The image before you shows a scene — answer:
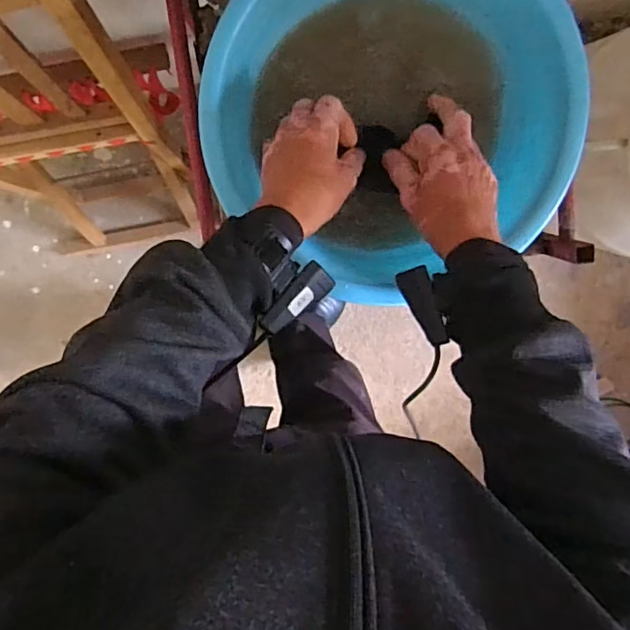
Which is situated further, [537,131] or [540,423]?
[537,131]

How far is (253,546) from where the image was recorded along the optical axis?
24.6 cm

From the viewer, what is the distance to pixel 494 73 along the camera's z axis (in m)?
0.558

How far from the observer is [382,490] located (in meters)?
0.311

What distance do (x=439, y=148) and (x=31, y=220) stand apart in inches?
45.71

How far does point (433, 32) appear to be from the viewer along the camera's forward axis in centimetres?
55.6

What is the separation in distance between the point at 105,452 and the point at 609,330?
151.9cm

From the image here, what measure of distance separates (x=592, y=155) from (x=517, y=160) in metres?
0.433

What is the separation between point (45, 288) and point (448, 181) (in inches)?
46.36

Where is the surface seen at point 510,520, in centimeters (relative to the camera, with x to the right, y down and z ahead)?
(11.2, 11.5, 33.1)

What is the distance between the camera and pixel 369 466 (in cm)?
32.9

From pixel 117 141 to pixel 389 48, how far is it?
47.6 cm

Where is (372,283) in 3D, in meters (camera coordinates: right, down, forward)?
(0.055, -0.035, 0.536)

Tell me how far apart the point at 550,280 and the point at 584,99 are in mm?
1074

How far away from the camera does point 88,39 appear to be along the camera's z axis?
53.7cm

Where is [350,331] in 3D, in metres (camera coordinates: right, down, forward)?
(0.092, 0.031, 1.445)

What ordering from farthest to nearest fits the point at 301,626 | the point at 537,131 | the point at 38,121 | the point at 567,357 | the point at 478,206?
1. the point at 38,121
2. the point at 537,131
3. the point at 478,206
4. the point at 567,357
5. the point at 301,626

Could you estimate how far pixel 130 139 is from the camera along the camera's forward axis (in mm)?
819

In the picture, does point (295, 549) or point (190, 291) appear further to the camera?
point (190, 291)

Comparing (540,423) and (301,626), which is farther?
(540,423)

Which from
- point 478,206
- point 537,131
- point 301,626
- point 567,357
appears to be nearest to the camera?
point 301,626

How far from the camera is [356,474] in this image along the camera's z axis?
0.312m

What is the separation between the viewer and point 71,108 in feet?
2.292
